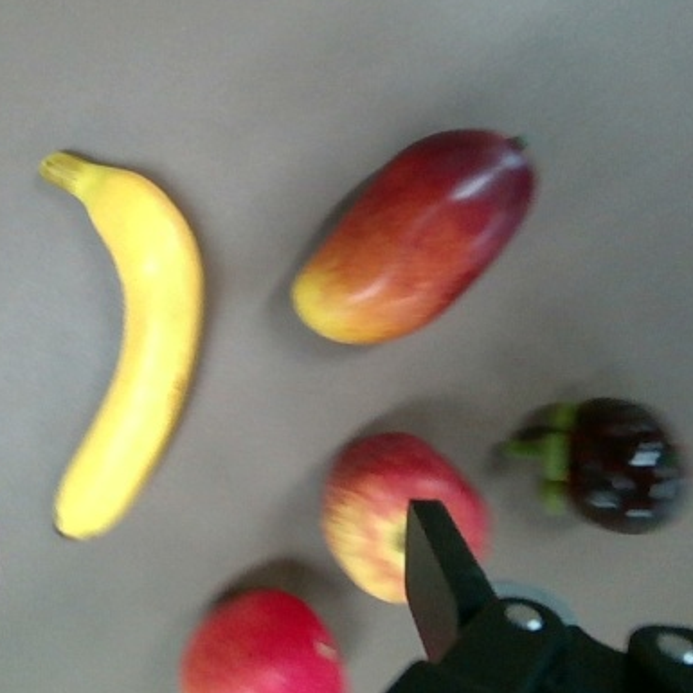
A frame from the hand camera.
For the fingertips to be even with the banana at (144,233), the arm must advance seventeen centimetres.
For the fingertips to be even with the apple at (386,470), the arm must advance fourteen centimetres.
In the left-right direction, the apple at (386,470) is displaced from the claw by seven centimetres right.
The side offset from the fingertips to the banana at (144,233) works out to four centimetres left.
